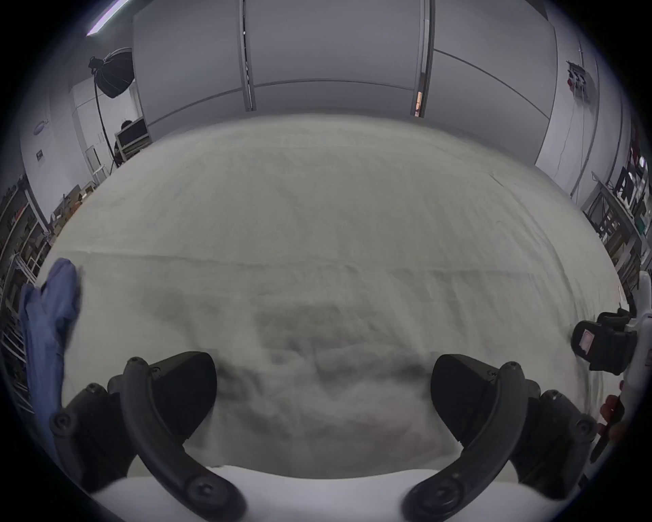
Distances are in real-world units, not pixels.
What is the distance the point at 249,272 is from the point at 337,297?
5.7 centimetres

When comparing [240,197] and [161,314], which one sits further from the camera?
[240,197]

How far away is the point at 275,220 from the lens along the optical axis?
0.142 meters

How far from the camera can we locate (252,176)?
187mm

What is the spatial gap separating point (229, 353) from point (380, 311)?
0.084 metres

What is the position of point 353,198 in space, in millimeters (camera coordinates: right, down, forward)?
(23, -55, 160)

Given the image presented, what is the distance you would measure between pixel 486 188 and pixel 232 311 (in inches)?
12.77

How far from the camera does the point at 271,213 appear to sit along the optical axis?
0.147m

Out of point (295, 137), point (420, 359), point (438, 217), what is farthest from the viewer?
point (295, 137)

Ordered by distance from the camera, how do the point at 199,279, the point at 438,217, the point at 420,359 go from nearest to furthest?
the point at 420,359, the point at 199,279, the point at 438,217

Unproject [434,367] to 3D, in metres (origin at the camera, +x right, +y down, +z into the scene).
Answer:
(0.055, 0.054, 0.079)

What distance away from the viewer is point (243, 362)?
0.084 meters

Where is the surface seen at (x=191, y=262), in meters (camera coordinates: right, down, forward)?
(-0.098, 0.000, 0.118)

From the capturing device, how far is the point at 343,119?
37.0 cm

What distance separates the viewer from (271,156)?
0.221 metres

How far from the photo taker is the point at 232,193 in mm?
167

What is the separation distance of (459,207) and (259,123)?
17.88 inches

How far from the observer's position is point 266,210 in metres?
0.150

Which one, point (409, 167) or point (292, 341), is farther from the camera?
point (409, 167)

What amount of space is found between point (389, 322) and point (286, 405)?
68 mm

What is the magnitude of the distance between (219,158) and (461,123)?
137.6 cm

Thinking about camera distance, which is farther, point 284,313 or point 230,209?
point 230,209

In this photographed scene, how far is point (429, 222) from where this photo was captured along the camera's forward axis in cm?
14.4
